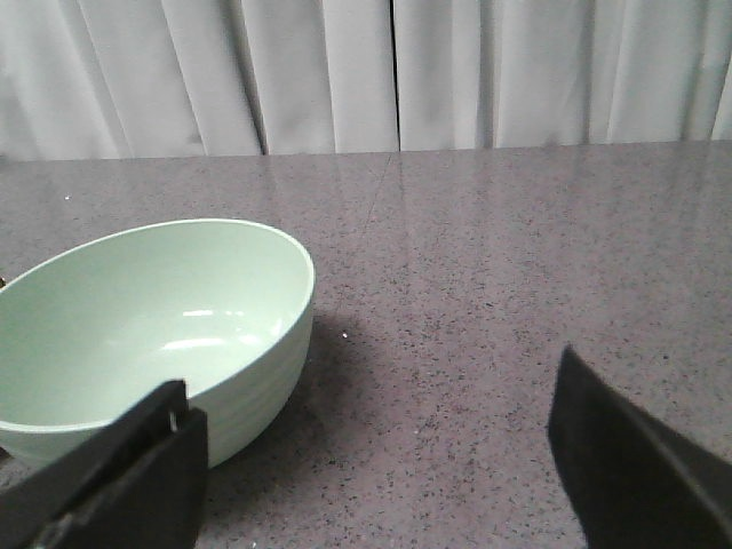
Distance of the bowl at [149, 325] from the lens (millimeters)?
410 mm

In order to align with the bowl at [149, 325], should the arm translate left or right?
left

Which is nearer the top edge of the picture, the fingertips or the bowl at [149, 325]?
the bowl at [149, 325]

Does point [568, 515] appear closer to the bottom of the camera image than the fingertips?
yes

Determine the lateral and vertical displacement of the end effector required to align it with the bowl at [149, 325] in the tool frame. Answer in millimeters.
left 159 mm and down 116 mm

